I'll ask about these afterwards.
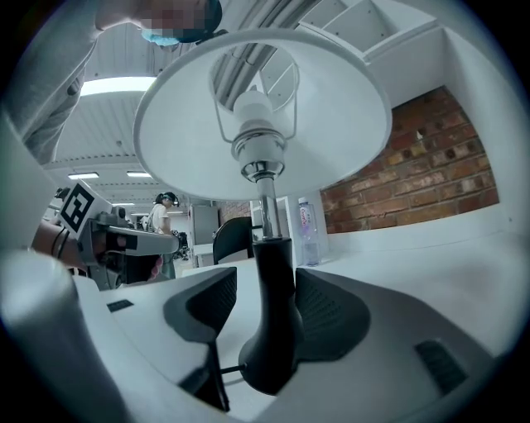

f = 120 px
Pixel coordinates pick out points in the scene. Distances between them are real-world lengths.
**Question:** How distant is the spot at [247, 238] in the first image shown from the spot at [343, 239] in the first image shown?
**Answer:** 479 mm

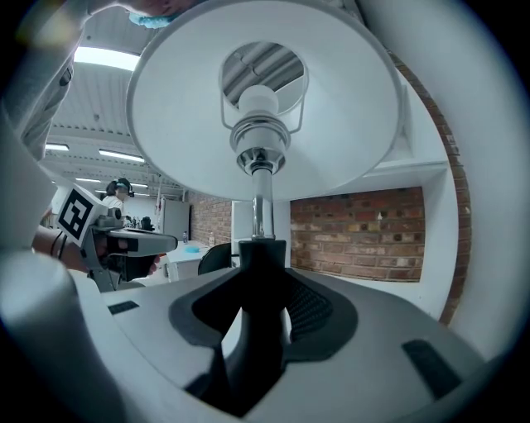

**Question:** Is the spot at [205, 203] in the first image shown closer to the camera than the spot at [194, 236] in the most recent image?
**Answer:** no

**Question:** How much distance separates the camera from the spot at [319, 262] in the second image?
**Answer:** 679 mm

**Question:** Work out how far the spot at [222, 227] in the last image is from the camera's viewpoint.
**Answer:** 1456 mm

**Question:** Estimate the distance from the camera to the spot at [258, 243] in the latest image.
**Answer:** 89 mm

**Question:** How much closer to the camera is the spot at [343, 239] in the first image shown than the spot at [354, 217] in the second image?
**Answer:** 101 mm

